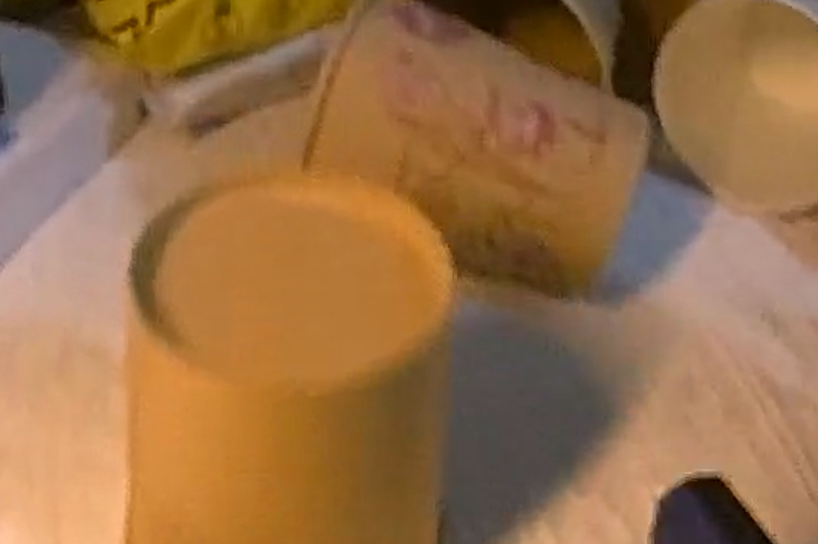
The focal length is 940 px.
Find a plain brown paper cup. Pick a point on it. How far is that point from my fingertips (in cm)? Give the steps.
Where the fingertips would meet: at (274, 473), depth ≈ 13.1 cm
Plain brown paper cup: at (285, 298), depth ≈ 14.4 cm
Forward = object depth - fingertip depth = 14.4 - 13.1 = 1.3 cm
Right of the fingertips ≈ 0.2 cm
Down from the fingertips ≈ -2.4 cm
Distance = √(forward² + right² + down²) = √(1.3² + 0.2² + (-2.4)²) = 2.7 cm
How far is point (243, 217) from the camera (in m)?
0.16
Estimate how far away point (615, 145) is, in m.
0.22
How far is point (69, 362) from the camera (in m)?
0.23
